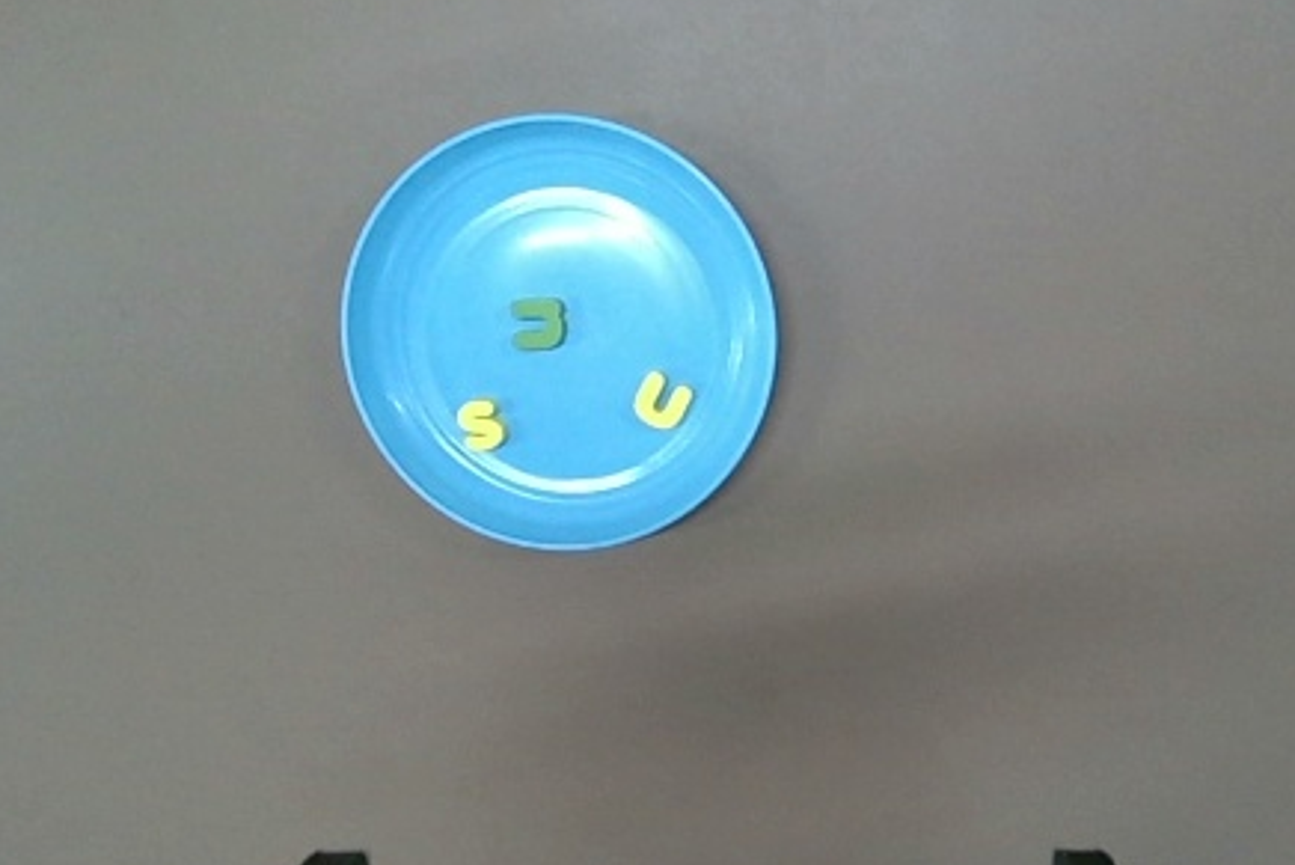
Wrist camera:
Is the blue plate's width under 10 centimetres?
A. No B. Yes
A

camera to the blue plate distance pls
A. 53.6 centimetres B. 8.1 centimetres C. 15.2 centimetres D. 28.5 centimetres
A

